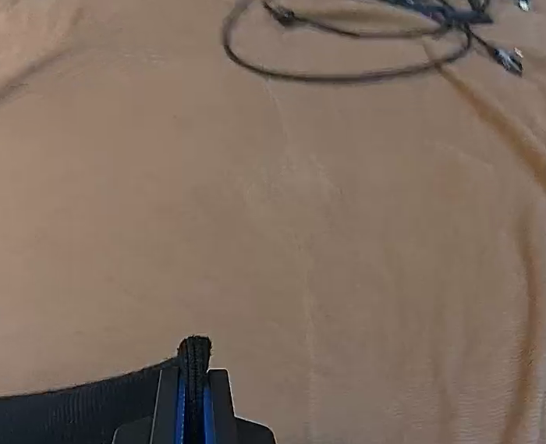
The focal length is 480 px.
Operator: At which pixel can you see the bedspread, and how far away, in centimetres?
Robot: (276, 218), 25 cm
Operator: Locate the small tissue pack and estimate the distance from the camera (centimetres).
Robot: Not visible.
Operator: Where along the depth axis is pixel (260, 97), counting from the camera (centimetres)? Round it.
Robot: 33 cm.
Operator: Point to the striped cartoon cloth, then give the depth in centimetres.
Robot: Not in this picture.
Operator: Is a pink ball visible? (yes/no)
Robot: No.
